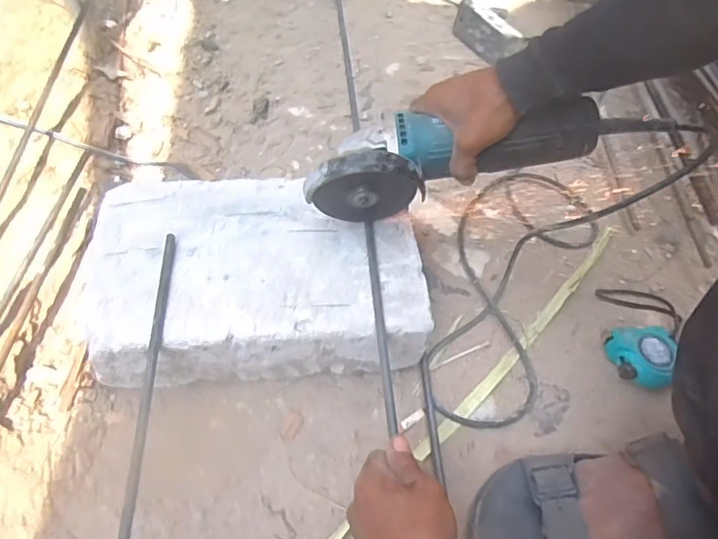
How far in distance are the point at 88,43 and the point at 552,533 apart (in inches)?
35.06

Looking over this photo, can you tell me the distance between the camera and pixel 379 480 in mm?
374

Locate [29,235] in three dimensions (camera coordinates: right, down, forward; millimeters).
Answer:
(-377, -39, 606)

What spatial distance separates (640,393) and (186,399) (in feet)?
1.569

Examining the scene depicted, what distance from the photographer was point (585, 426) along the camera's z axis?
547 mm

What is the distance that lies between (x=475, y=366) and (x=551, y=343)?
9.6 centimetres

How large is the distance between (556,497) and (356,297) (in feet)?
0.809

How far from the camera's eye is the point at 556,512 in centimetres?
45.0

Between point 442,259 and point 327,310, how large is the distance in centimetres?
22.2

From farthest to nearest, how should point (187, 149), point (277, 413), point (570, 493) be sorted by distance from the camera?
point (187, 149)
point (277, 413)
point (570, 493)

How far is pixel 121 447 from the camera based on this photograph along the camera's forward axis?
0.506 metres

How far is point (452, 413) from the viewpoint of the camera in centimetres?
54.4

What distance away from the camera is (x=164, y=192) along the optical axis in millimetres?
561

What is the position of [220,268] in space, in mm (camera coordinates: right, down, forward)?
(-134, -1, 512)

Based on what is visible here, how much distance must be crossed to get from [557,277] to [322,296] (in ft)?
1.060

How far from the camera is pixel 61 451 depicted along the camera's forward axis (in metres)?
0.488

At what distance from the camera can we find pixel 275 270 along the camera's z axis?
0.512m

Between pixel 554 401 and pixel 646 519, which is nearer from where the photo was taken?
pixel 646 519

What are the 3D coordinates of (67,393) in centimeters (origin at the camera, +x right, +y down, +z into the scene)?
(-28.5, 12.1, 51.9)

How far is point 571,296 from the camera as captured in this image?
0.633 meters

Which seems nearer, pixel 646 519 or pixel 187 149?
pixel 646 519

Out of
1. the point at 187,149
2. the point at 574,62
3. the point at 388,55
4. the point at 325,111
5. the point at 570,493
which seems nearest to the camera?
the point at 574,62

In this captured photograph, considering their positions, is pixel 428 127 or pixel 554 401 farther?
pixel 554 401
